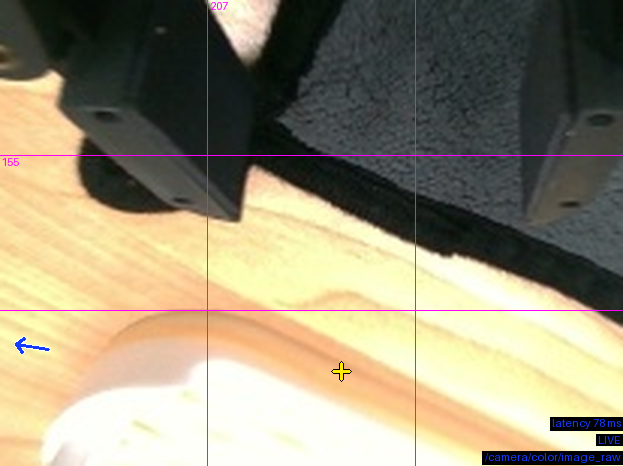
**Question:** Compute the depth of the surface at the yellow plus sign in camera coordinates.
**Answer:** 16.7 cm or so.

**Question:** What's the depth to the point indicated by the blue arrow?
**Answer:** Roughly 18.8 cm.

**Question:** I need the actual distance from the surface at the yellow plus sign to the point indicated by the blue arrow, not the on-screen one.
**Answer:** Looks like 8.6 cm.

